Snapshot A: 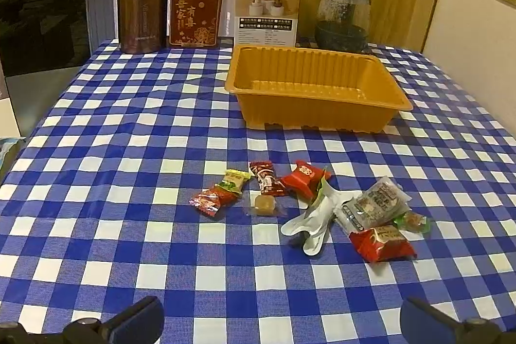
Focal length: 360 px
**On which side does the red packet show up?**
Right

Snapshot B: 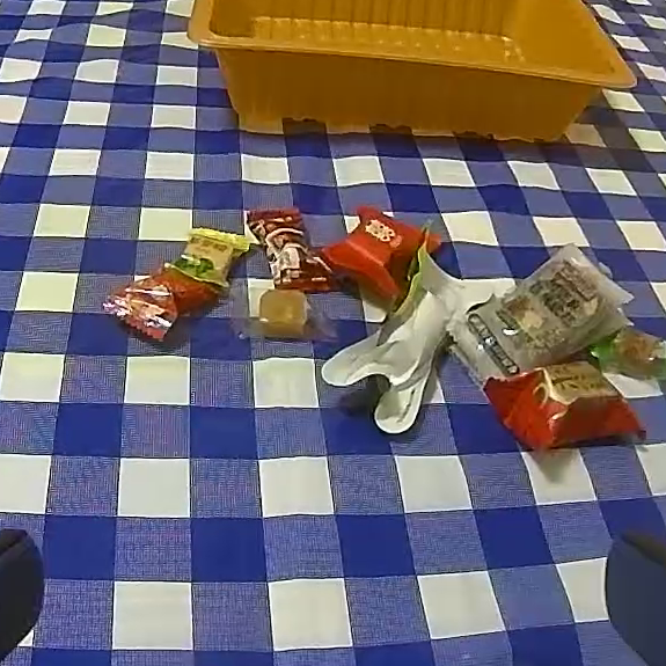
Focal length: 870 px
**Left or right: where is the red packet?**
Right

